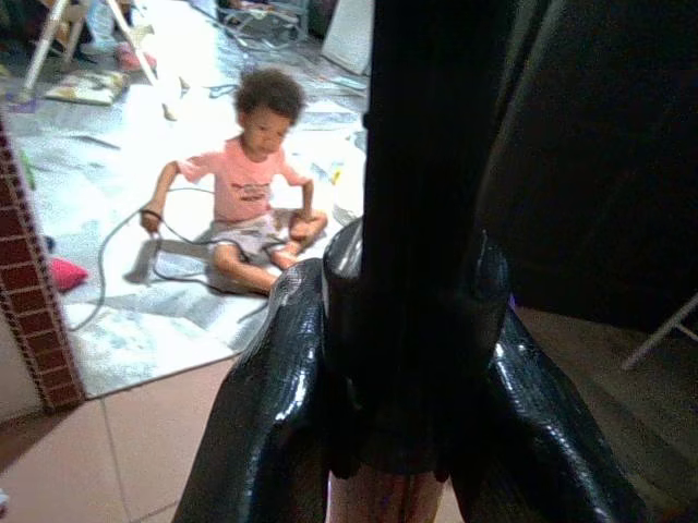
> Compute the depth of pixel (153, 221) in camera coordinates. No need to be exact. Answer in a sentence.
Pixel (153, 221) lies at roughly 1205 mm from the camera.
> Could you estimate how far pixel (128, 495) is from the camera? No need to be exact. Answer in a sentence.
In camera coordinates, pixel (128, 495) has a depth of 808 mm.
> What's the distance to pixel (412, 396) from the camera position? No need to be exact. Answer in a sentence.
The distance between the lens and pixel (412, 396) is 61 mm.
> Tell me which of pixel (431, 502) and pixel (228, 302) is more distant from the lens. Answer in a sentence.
Checking pixel (431, 502) against pixel (228, 302), the farther from the camera turns out to be pixel (228, 302).
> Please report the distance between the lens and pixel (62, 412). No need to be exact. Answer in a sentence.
Pixel (62, 412) is at a depth of 901 mm.
